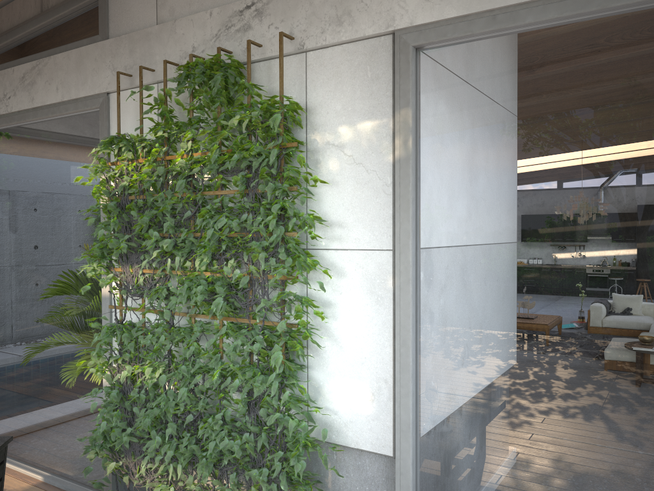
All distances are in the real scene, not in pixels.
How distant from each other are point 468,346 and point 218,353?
51.9 inches

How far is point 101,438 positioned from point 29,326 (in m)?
1.32

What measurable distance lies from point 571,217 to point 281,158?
1.30 metres

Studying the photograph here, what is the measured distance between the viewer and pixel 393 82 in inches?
99.7

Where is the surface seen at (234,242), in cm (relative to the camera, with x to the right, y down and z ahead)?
(-49, -2, 297)

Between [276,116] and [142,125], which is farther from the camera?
[142,125]

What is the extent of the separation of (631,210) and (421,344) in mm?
998

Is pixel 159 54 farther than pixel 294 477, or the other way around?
pixel 159 54

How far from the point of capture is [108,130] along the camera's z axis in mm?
3582

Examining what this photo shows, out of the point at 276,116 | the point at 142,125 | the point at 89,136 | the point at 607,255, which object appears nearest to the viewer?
the point at 607,255

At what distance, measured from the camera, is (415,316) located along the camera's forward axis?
252 cm

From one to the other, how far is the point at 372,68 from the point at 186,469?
7.61 ft

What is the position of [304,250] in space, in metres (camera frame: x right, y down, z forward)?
(-0.11, 0.03, 2.72)

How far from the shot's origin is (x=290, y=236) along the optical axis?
267 cm

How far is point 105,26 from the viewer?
3.57 m

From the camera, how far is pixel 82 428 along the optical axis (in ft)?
12.6

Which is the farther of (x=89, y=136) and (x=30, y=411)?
(x=30, y=411)

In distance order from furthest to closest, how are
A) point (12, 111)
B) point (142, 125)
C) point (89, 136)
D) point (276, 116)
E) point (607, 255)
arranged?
1. point (12, 111)
2. point (89, 136)
3. point (142, 125)
4. point (276, 116)
5. point (607, 255)

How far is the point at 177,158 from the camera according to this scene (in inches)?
121

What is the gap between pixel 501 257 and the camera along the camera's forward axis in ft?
7.59

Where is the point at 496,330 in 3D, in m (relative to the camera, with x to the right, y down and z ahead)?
(0.70, 0.35, 2.33)

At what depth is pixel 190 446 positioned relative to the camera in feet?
9.78

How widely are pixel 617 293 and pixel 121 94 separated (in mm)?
2976
